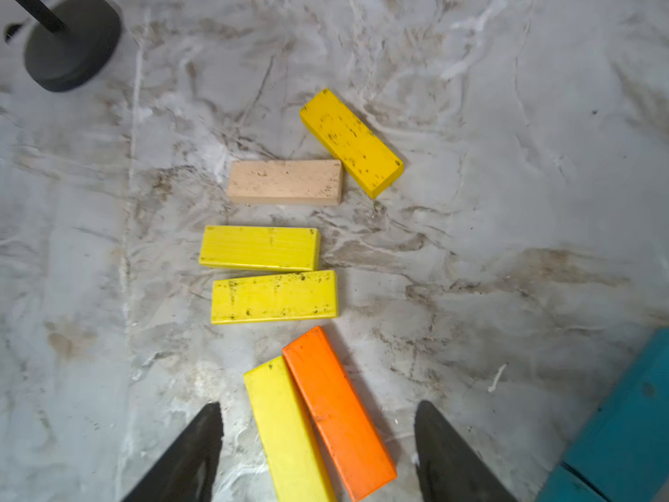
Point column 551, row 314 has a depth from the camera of 7.4in.
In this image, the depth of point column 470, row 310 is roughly 7.7in.
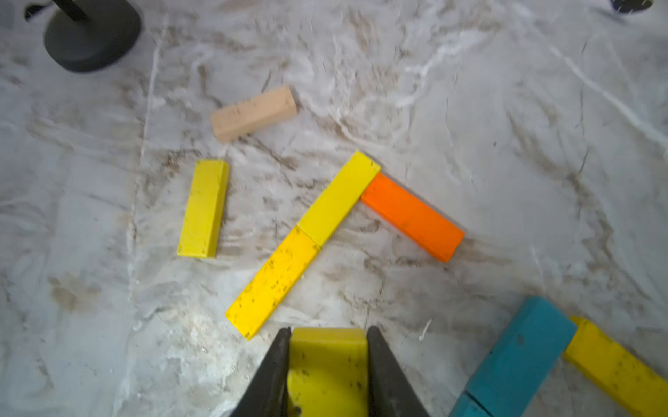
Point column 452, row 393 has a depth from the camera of 7.1in.
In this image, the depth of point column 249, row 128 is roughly 9.7in.
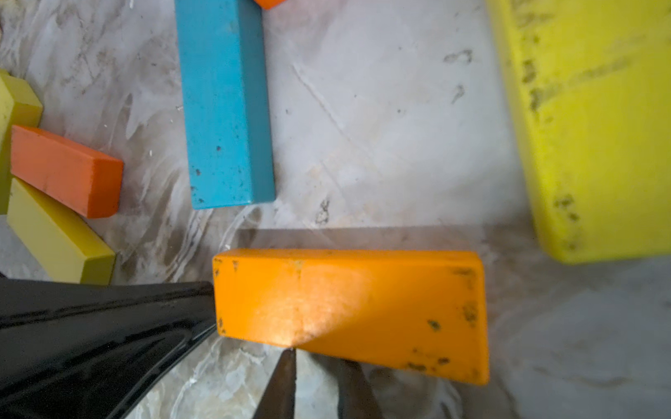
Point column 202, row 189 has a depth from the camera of 3.9in.
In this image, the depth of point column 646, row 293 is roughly 2.7in.
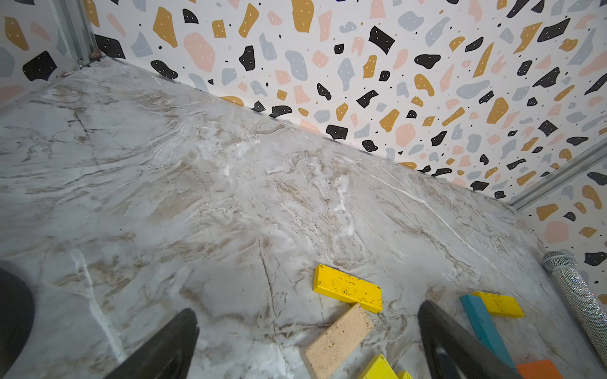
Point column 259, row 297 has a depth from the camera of 9.2in.
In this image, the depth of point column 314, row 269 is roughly 11.1in.
